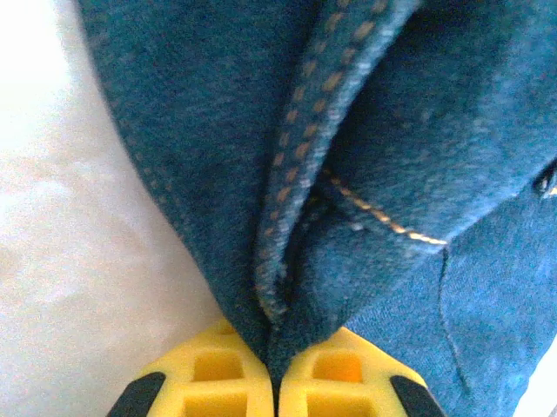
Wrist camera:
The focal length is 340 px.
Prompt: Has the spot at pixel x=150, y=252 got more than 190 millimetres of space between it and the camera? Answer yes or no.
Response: no

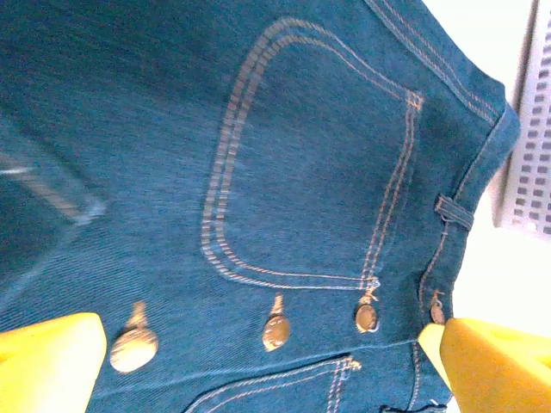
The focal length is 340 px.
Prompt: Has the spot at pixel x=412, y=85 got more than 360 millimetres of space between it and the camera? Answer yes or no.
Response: no

